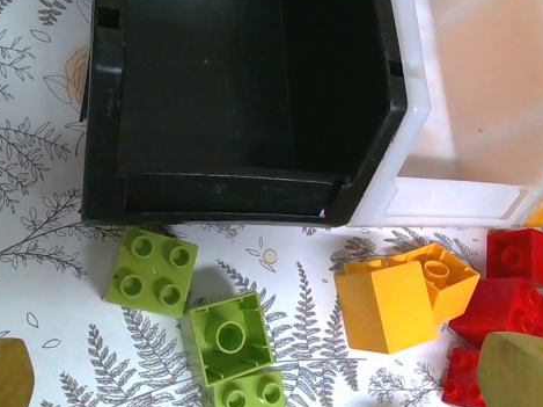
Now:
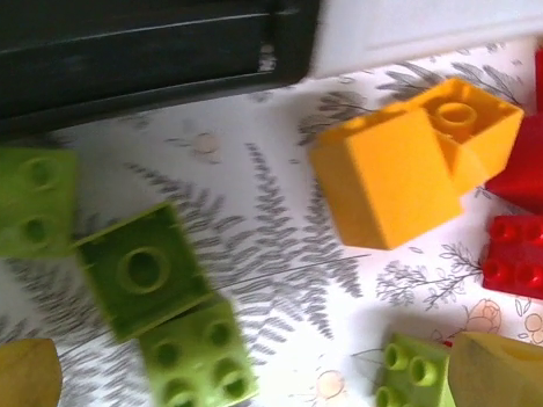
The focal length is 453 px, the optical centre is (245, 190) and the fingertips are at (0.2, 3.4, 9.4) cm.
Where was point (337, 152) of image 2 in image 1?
[360, 280]
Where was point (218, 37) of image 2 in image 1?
[303, 192]
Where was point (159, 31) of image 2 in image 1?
[270, 181]
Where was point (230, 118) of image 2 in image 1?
[289, 242]
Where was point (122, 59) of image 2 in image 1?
[248, 194]
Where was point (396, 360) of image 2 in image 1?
out of view
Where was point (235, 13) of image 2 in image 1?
[315, 179]
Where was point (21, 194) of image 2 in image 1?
[167, 268]
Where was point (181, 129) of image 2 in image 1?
[256, 242]
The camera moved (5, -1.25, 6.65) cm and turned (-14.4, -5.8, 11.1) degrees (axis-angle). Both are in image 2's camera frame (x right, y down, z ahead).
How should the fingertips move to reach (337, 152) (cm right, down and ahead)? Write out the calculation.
Match in image 1: (360, 280)
Lens distortion: small
With the camera's turn undone = (360, 280) rotated by (14.4, 5.8, -11.1) degrees = (413, 138)
Disparity in x = 413 - 337 = 76 px
Pixels from centre = 413 - 245 = 168 px
Depth = (focal length * move right - pixels from centre * move ahead) / disparity = (453 * 5 - 168 * 6.65) / 76 = (2265 - 1117.2) / 76 = 1147.8 / 76 = 15.1 cm
Right of the camera = (x - centre x) * depth / focal length = (337 - 245) * 15.1 / 453 = 3.1 cm
Down from the camera = (y - centre y) * depth / focal length = (152 - 190) * 15.1 / 453 = -1.3 cm
From the fingertips = (right, down, depth) - fingertips = (3.1, -1.3, 15.1) - (0.2, 3.4, 9.4) = (2.9, -4.7, 5.7) cm
Would closing now pinch that exact spot? no
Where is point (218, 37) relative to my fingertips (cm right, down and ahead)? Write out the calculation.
Match in image 1: (303, 192)
Lens distortion: small
With the camera's turn undone = (303, 192) rotated by (14.4, 5.8, -11.1) degrees = (341, 59)
Disparity in x = 341 - 218 = 123 px
Pixels from centre = 341 - 245 = 96 px
Depth = (focal length * move right - pixels from centre * move ahead) / disparity = (453 * 5 - 96 * 6.65) / 123 = (2265 - 638.4) / 123 = 1626.6 / 123 = 13.2 cm
Right of the camera = (x - centre x) * depth / focal length = (218 - 245) * 13.2 / 453 = -0.8 cm
Down from the camera = (y - centre y) * depth / focal length = (37 - 190) * 13.2 / 453 = -4.5 cm
From the fingertips = (right, down, depth) - fingertips = (-0.8, -4.5, 13.2) - (0.2, 3.4, 9.4) = (-1.0, -7.9, 3.8) cm
Would closing now pinch that exact spot? no
